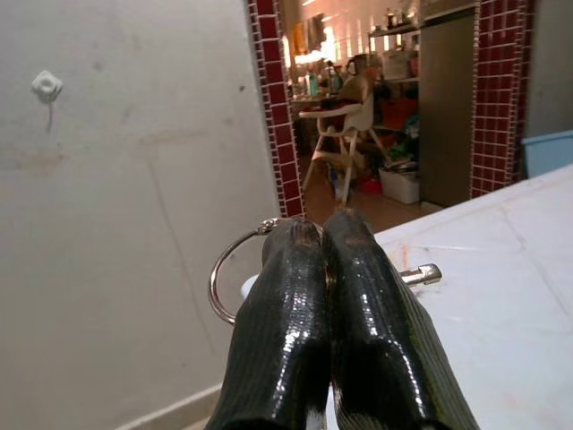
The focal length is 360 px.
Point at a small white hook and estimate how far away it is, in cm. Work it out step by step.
Location: (46, 86)
Edges: (38, 98), (54, 76)
Size in pixels = sqrt((54 - 38)**2 + (98 - 76)**2) = 27 px
Real size ~ 5.8 cm
Depth = focal length * real size / size in pixels = 360 * 5.8 / 27 = 77.3 cm
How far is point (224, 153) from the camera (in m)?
0.917
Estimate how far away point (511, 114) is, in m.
1.277
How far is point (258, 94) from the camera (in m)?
0.908
